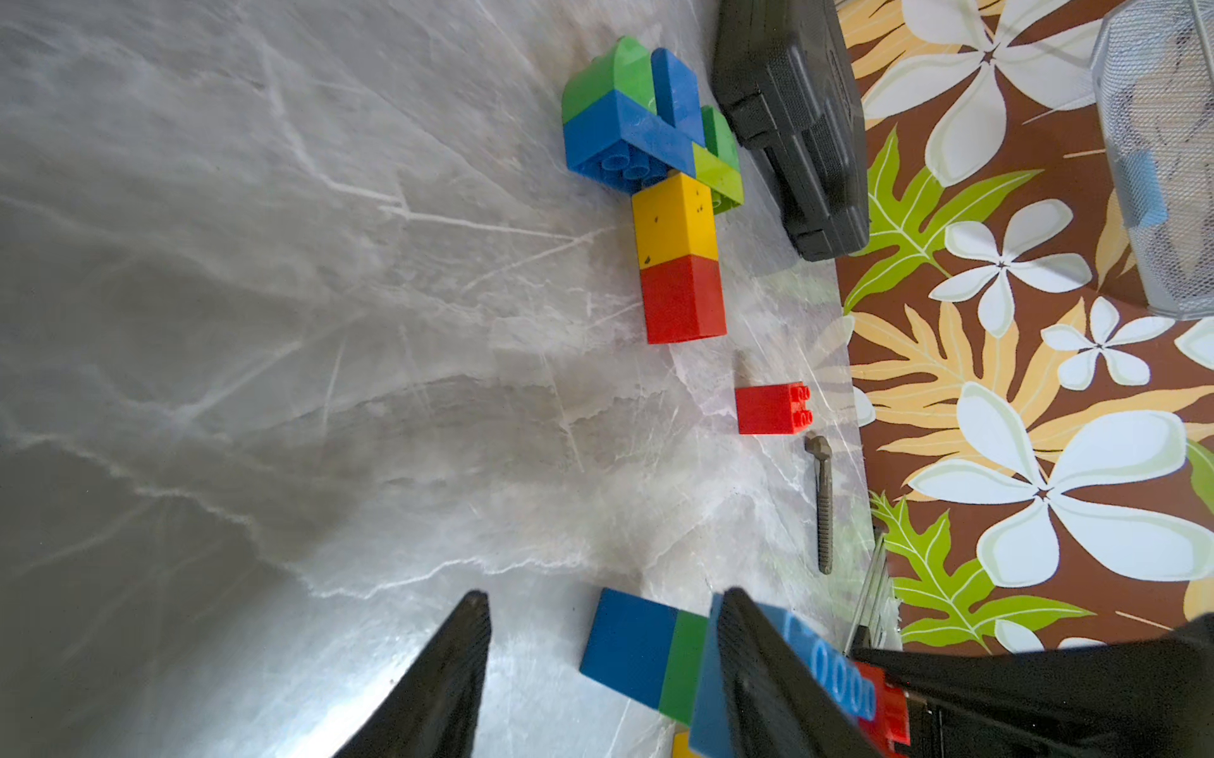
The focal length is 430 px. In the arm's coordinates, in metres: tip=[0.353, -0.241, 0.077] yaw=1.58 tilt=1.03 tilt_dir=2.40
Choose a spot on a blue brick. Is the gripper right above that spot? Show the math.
Blue brick: pixel (621, 146)
Where the gripper would land: (454, 573)
Gap right in the image: about 0.051 m
Gap up in the image: about 0.163 m
Image right, in the arm's axes = (cos(yaw), sin(yaw)) = (cos(1.58), sin(1.58)) = (-0.009, 1.000)
Image up, in the arm's axes = (-sin(yaw), cos(yaw)) = (-1.000, -0.009)
Move = gap right * image right + gap up * image up = 0.051 * (-0.009, 1.000) + 0.163 * (-1.000, -0.009) = (-0.163, 0.050) m
New position = tip + move = (0.353, -0.241) + (-0.163, 0.050) = (0.190, -0.191) m
Distance to move = sqrt((-0.163)^2 + 0.050^2) = 0.170 m
Lined up (within 0.02 m)? 0.170 >= 0.02, so no
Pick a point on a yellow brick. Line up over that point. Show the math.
Yellow brick: pixel (672, 209)
Where the gripper would land: (454, 573)
Gap right in the image: about 0.090 m
Gap up in the image: about 0.151 m
Image right, in the arm's axes = (cos(yaw), sin(yaw)) = (cos(1.58), sin(1.58)) = (-0.009, 1.000)
Image up, in the arm's axes = (-sin(yaw), cos(yaw)) = (-1.000, -0.009)
Move = gap right * image right + gap up * image up = 0.090 * (-0.009, 1.000) + 0.151 * (-1.000, -0.009) = (-0.152, 0.089) m
New position = tip + move = (0.353, -0.241) + (-0.152, 0.089) = (0.201, -0.152) m
Distance to move = sqrt((-0.152)^2 + 0.089^2) = 0.176 m
Lined up before moving (within 0.02 m)? 0.176 >= 0.02, so no
